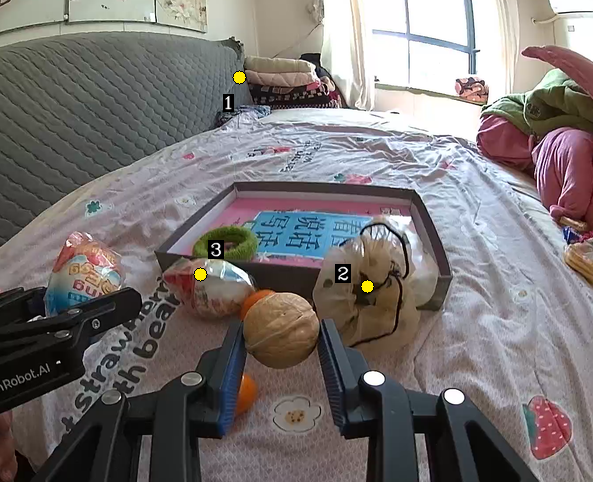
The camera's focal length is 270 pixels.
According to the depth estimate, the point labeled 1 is 157 centimetres from the camera.
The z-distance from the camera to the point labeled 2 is 20 centimetres.
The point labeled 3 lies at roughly 21 centimetres from the camera.
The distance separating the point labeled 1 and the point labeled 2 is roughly 184 centimetres.
